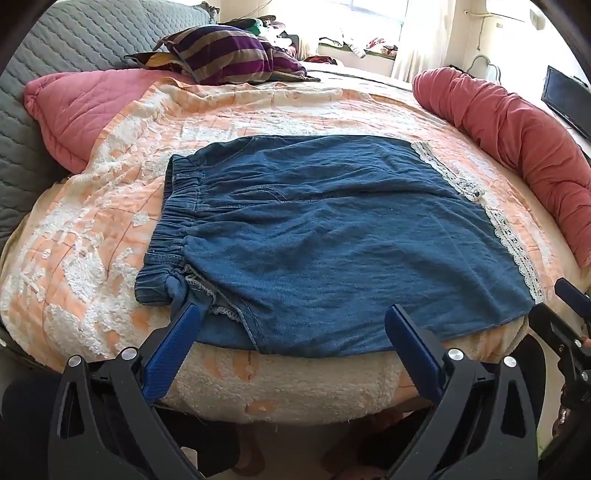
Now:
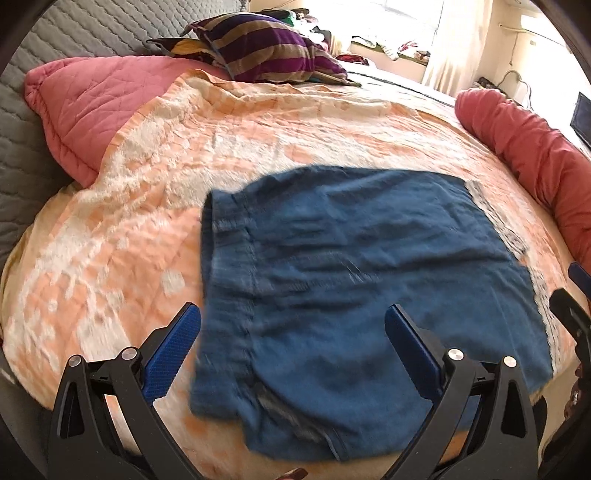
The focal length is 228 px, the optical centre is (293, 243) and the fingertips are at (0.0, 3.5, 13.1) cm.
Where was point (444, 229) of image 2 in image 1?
[373, 169]
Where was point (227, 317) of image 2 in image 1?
[172, 227]
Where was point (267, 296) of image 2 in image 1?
[205, 214]
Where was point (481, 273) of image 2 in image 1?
[418, 202]
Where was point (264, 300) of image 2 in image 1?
[203, 216]
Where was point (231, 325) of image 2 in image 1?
[173, 231]
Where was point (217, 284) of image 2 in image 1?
[168, 208]
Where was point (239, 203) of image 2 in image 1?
[193, 162]
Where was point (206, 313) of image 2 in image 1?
[158, 225]
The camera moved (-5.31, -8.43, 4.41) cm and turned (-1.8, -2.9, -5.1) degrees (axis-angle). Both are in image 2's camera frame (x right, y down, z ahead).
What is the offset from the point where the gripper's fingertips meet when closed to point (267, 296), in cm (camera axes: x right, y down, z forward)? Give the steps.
Same point in image 1: (205, 214)
Lens distortion: small
With the camera's turn undone = (205, 214) rotated by (1.8, 2.9, 5.1) degrees = (221, 200)
Parallax in y = 200 - 296 = -96 px
Pixels from centre = 200 - 243 = -43 px
Depth = (focal length × move down - pixels from centre × move ahead) / parallax = (228 × (-8.43) - (-43) × 4.41) / (-96) = (-1922.04 - (-189.63)) / (-96) = -1732.41 / (-96) = 18.0 cm
Right of the camera = (x - centre x) × depth / focal length = (267 - 293) × 18.0 / 228 = -2.1 cm
Down from the camera = (y - centre y) × depth / focal length = (296 - 243) × 18.0 / 228 = 4.2 cm
From the fingertips = (right, down, depth) - fingertips = (-2.1, 4.2, 18.0) - (0.0, 3.5, 13.1) = (-2.1, 0.7, 4.9) cm
Between the fingers? no
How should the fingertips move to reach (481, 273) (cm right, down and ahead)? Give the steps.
Same point in image 1: (418, 202)
Lens distortion: too large to triangulate
Estimated depth ≈ 20.7 cm
Right of the camera ≈ 23.2 cm
Down from the camera ≈ 3.6 cm
From the fingertips = (right, down, depth) - fingertips = (23.2, 3.6, 20.7) - (0.0, 3.5, 13.1) = (23.2, 0.1, 7.6) cm
Between the fingers? no
